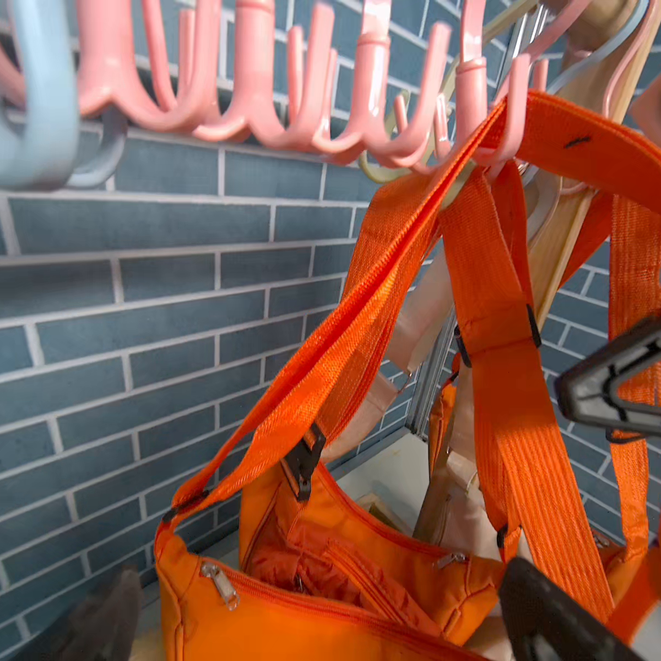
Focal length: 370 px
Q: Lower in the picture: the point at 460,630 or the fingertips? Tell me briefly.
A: The point at 460,630 is lower in the picture.
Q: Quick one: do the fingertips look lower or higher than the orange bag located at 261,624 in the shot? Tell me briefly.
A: The fingertips are higher in the shot.
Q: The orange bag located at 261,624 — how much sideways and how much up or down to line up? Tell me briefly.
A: I'd say 0.041 m left and 0.187 m down.
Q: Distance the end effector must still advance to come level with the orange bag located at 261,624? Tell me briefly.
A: Around 0.090 m to go.
